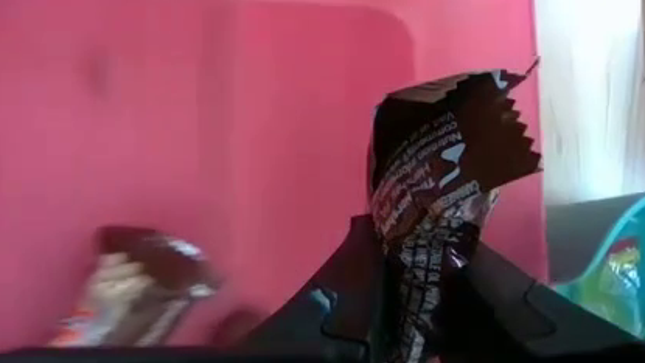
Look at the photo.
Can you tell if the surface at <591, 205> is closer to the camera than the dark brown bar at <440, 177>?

No.

